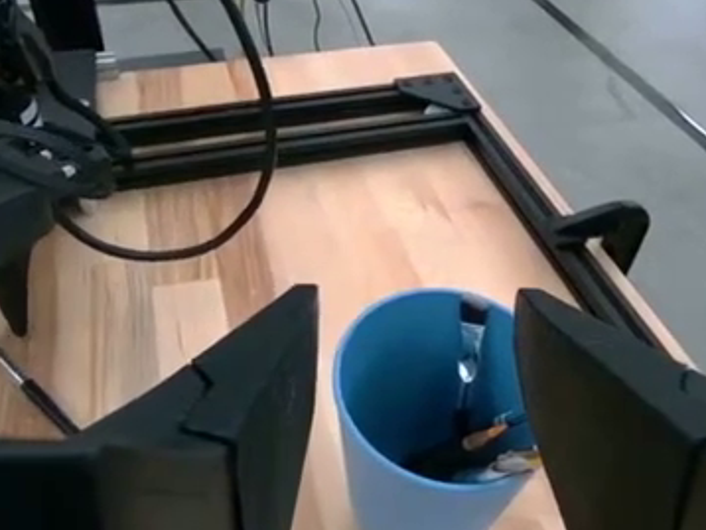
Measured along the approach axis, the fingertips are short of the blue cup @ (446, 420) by 142 millimeters.
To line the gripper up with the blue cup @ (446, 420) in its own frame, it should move 29 millimeters to the right and 138 millimeters down.
